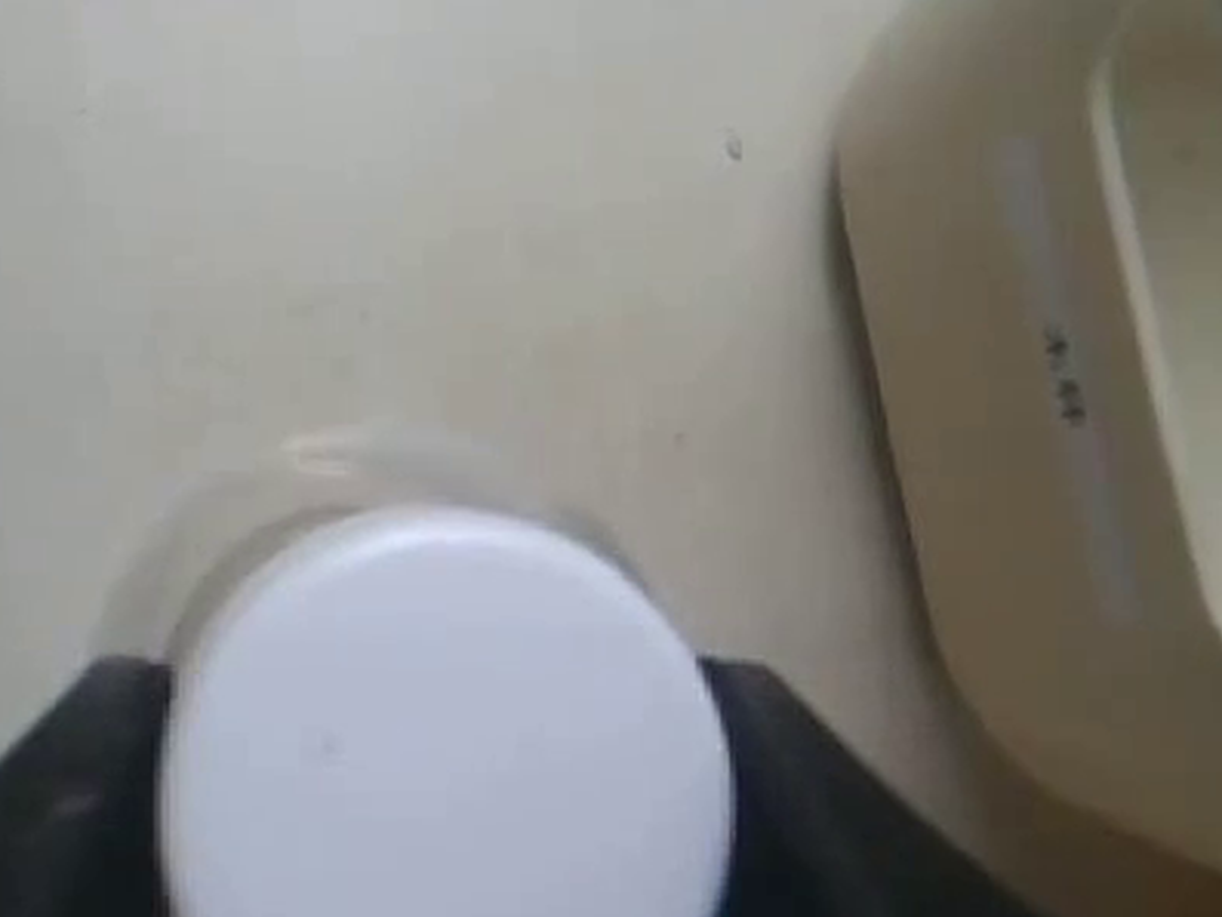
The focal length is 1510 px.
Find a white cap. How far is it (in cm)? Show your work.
Pixel: (447, 844)
Edge pixels: (161, 809), (734, 809)
Size in pixels = 734 - 161 = 573 px
Physical size ≈ 3.5 cm
Distance = focal length × physical size / size in pixels = 1510 × 3.5 / 573 = 9.2 cm
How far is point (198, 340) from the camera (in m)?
0.25
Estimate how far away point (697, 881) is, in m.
0.09
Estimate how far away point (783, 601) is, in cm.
25.4
